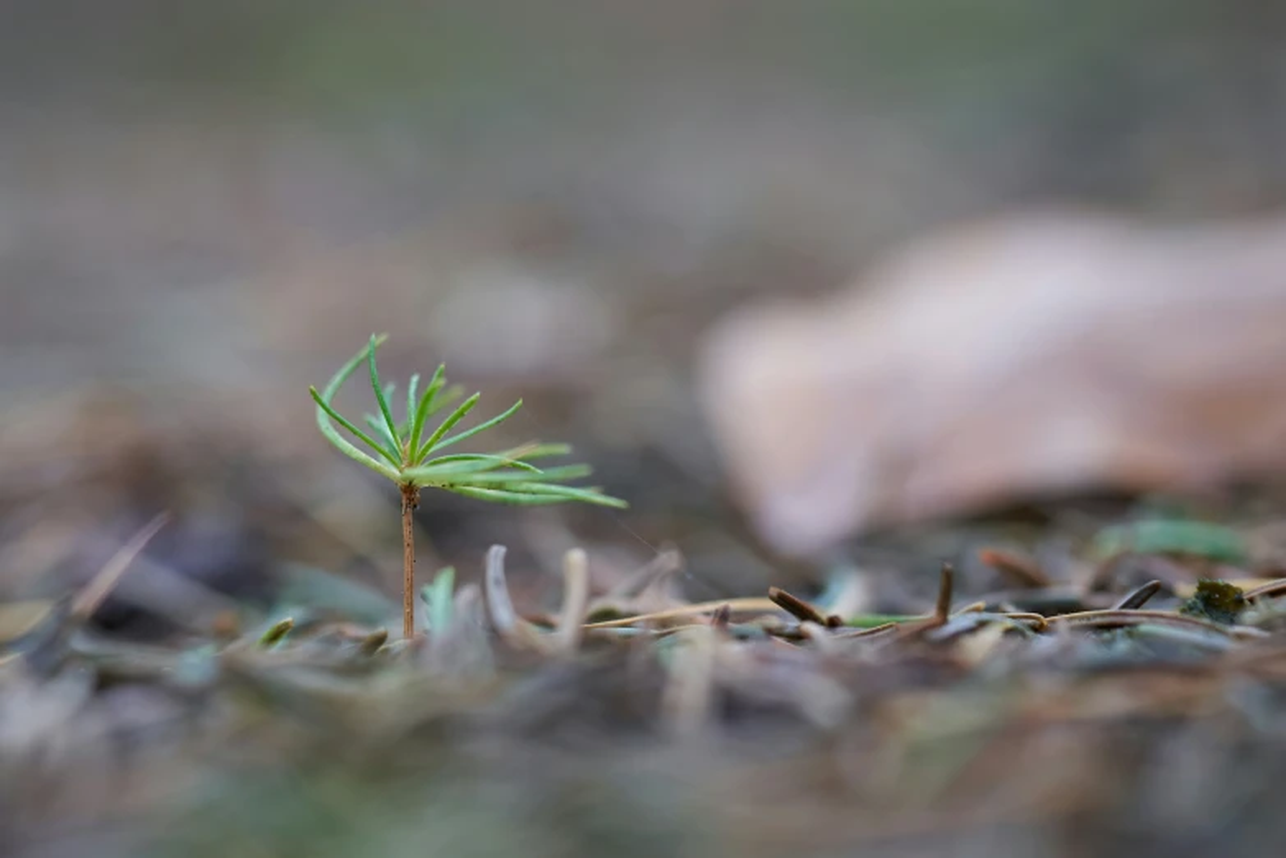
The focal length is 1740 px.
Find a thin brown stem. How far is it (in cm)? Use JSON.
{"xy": [409, 559], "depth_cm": 21.4}
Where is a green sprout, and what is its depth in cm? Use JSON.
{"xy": [434, 467], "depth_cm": 21.2}
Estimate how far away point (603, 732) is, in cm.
18.5
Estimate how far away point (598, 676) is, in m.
0.191
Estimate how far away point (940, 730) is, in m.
0.180
